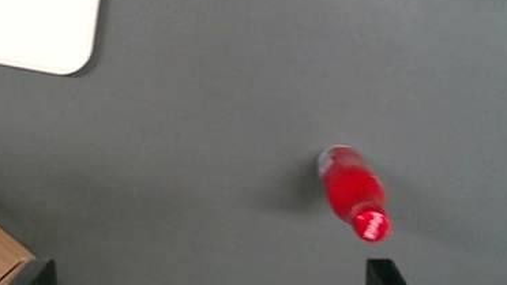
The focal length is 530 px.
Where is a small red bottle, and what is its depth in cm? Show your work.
Pixel: (357, 198)
Endpoints: (332, 209), (376, 179)
Size in the image = sqrt((376 - 332)^2 + (209 - 179)^2) = 53 px
True size ≈ 4.9 cm
Depth = focal length * true size / size in the image = 530 * 4.9 / 53 = 49.0 cm
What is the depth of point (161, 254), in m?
0.621
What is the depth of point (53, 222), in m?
0.622
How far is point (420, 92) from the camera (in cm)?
58.9
